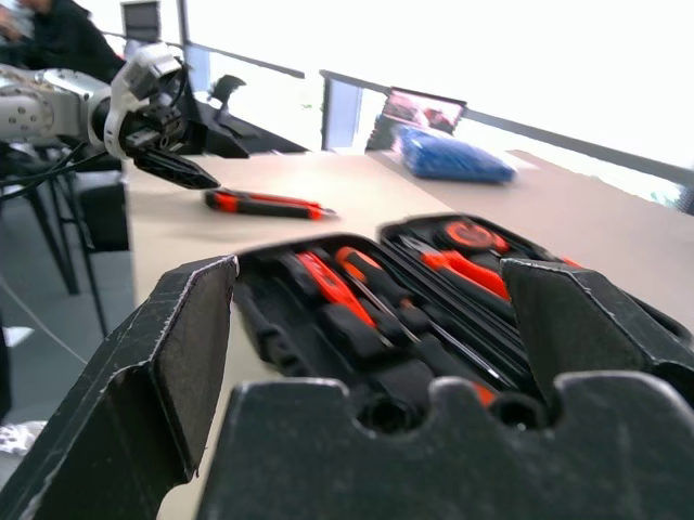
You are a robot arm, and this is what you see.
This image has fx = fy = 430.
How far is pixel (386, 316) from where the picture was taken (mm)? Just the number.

304

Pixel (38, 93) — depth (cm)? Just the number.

39.4

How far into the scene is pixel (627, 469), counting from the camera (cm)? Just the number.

4.1

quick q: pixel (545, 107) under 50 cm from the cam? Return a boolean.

false

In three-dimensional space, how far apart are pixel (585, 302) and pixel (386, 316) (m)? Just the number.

0.237

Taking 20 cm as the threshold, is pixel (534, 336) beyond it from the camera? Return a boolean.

false

